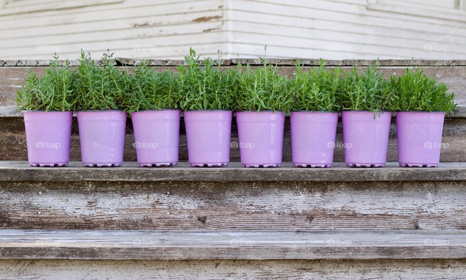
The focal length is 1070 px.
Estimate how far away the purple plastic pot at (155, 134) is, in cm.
279.1
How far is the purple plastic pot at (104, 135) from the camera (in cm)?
279.6
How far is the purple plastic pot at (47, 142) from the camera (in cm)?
280.6
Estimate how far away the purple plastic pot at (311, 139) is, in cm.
278.7
